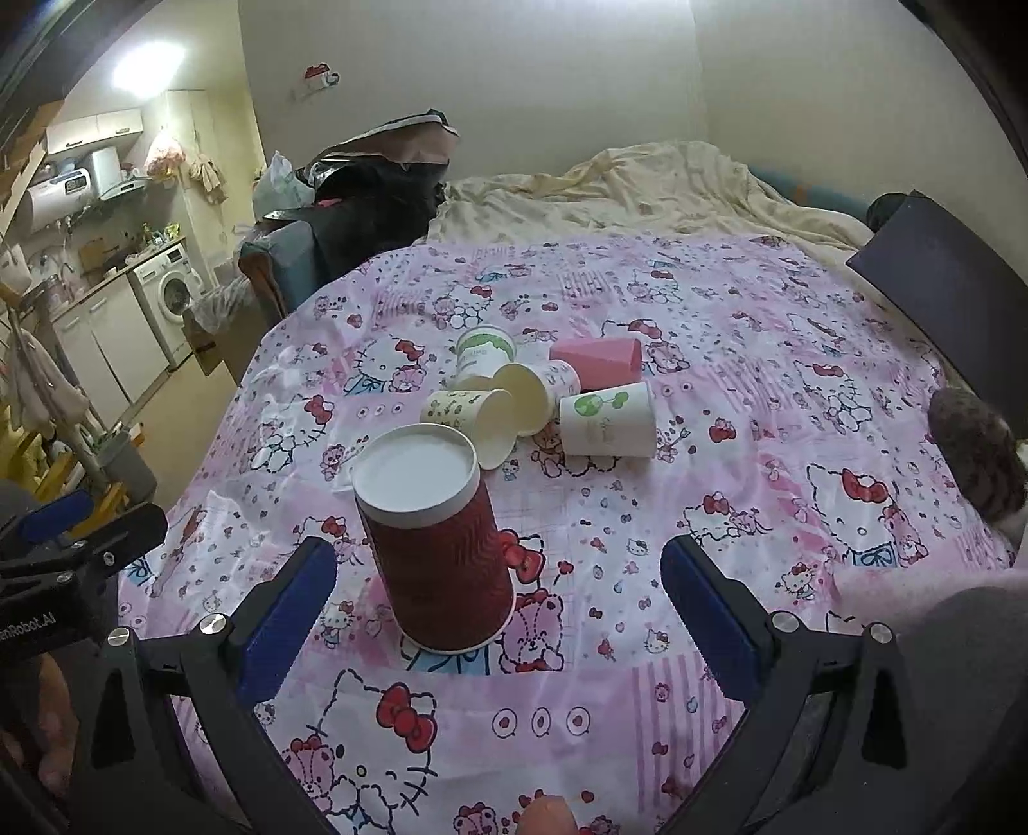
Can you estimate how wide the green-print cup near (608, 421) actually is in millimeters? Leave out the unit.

80

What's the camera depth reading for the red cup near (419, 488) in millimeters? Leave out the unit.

167

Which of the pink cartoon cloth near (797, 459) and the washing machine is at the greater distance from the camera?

washing machine

